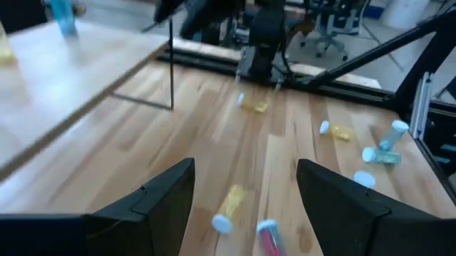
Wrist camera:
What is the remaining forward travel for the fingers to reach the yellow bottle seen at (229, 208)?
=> Approx. 16.6 cm.
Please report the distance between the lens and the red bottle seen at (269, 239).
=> Approx. 27.7 cm.
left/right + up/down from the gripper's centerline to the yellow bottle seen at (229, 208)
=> Left 1.0 cm / down 15.6 cm.
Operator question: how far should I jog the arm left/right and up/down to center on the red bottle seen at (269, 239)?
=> Right 3.8 cm / down 16.4 cm.
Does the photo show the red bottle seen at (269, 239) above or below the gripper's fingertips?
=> Below.
